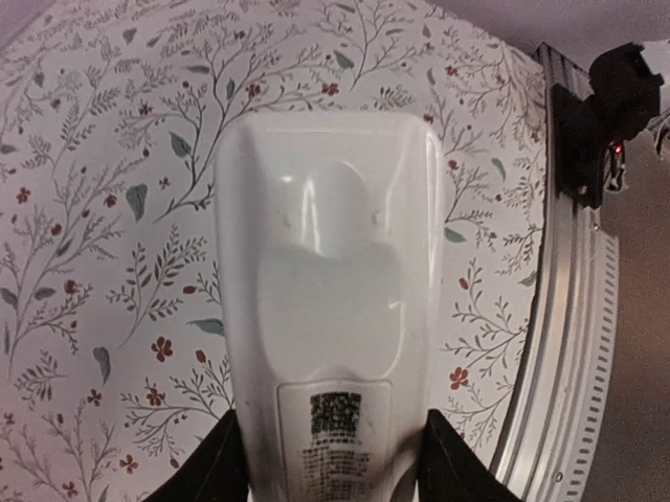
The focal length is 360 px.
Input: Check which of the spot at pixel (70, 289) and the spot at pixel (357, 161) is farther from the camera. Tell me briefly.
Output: The spot at pixel (70, 289), I'd say.
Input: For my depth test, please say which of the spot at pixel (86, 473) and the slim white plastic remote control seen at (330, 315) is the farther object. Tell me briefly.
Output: The spot at pixel (86, 473) lies farther out.
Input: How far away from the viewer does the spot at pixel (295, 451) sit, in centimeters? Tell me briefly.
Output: The camera is 7.2 centimeters from the spot at pixel (295, 451).
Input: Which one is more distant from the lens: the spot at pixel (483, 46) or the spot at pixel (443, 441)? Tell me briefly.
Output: The farther one is the spot at pixel (483, 46).
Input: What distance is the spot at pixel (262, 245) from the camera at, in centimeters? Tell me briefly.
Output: 6.6 centimeters or so.
